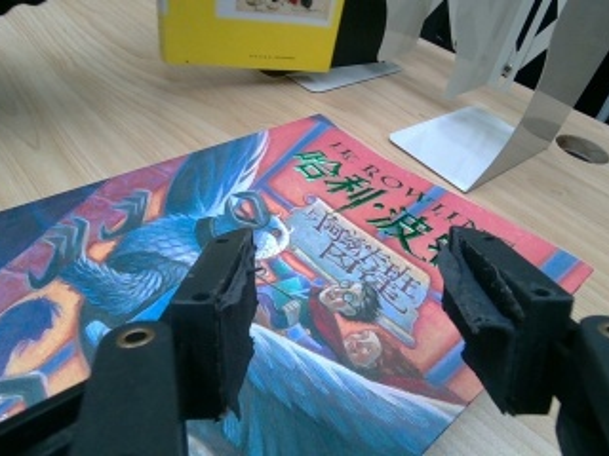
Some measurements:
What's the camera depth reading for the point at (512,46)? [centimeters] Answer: about 37.2 centimeters
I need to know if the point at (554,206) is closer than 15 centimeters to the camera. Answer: nope
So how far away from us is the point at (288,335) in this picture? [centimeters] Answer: about 14.1 centimeters
